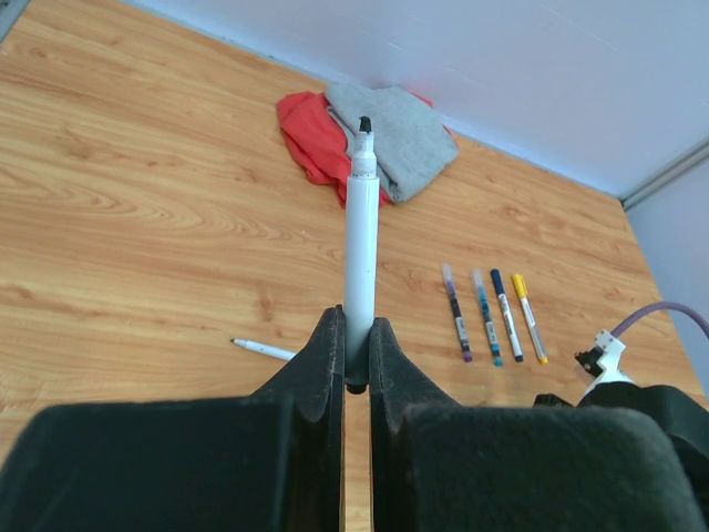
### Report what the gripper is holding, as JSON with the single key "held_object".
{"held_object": "white marker with a black tip"}

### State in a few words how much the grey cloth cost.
Can't tell from the photo.

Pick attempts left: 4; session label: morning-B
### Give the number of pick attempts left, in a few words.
4 attempts left

### Of the surface at [633, 149] and the white pen at [360, 261], which lies nearer to the camera? Tell me briefly.
Pretty sure it's the white pen at [360, 261].

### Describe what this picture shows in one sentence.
A black gripper holds a white marker upright above a wood-grain surface with several other pens and a red and a grey cloth lying on it.

### Depth reading at the surface at [581, 481]? Tell me briefly.
I'd estimate 3 cm.

